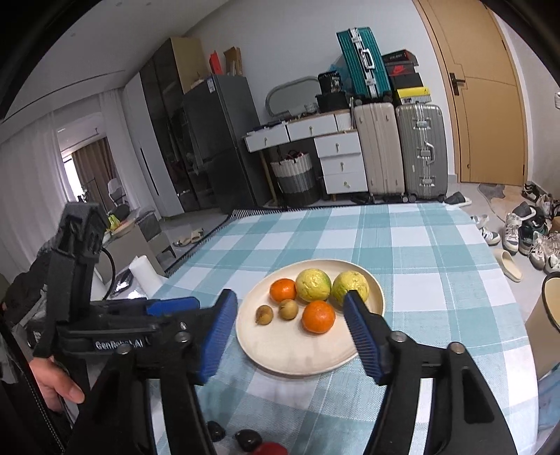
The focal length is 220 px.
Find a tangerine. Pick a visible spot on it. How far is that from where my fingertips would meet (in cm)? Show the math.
Where the fingertips would meet: at (291, 301), depth: about 12.9 cm
Tangerine: at (317, 318), depth: about 24.1 cm
Forward = object depth - fingertip depth = 24.1 - 12.9 = 11.2 cm
Right of the fingertips: about 3.2 cm
Down from the fingertips: about 5.3 cm
Distance = sqrt(forward^2 + right^2 + down^2) = sqrt(11.2^2 + 3.2^2 + 5.3^2) = 12.8 cm
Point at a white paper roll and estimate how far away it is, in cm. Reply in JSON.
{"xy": [150, 281], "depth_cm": 56.6}
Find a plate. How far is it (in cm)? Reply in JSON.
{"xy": [280, 346], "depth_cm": 25.0}
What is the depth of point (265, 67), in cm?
173.3
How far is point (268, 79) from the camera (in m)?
1.804
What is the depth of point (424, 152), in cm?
121.7
